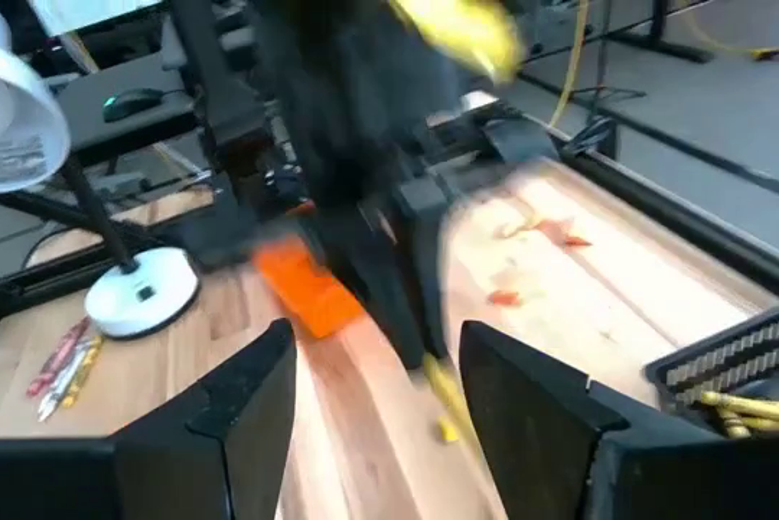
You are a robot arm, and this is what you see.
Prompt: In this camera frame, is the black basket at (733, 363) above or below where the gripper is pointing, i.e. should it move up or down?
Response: Down, in its own frame.

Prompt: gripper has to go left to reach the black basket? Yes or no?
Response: No.

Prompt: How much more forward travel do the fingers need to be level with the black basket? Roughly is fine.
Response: About 16 cm along the axis.

